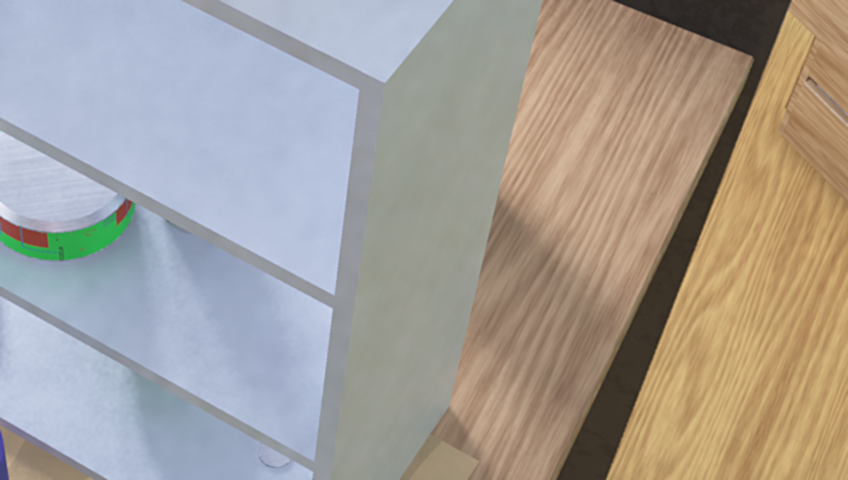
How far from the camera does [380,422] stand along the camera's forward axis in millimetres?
963

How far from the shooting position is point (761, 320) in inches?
84.14

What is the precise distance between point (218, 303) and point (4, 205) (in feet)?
0.418

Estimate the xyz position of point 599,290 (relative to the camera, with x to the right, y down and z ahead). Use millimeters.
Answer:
(121, 35, 1204)

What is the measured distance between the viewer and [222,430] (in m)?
1.091

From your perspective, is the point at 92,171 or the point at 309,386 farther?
the point at 309,386

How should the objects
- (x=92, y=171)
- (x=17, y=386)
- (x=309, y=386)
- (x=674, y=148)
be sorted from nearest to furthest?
1. (x=92, y=171)
2. (x=309, y=386)
3. (x=17, y=386)
4. (x=674, y=148)

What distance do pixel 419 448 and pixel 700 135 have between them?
35.4 centimetres

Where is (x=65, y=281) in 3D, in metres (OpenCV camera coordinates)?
(-0.198, 0.023, 0.965)

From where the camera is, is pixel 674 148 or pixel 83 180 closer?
pixel 83 180

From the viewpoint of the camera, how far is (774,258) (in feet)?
7.214

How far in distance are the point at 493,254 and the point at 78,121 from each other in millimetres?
434

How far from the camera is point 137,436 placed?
3.549ft

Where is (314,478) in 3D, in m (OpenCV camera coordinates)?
(-0.058, 0.126, 0.925)

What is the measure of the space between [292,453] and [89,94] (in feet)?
0.710

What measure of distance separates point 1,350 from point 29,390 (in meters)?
0.036

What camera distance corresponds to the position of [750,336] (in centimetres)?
212.0

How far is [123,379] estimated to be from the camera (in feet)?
3.627

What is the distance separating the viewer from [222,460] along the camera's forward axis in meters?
1.078

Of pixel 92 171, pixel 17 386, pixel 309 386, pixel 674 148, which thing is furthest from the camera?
pixel 674 148

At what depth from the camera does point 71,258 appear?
3.174 feet

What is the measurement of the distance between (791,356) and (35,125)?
1433 millimetres
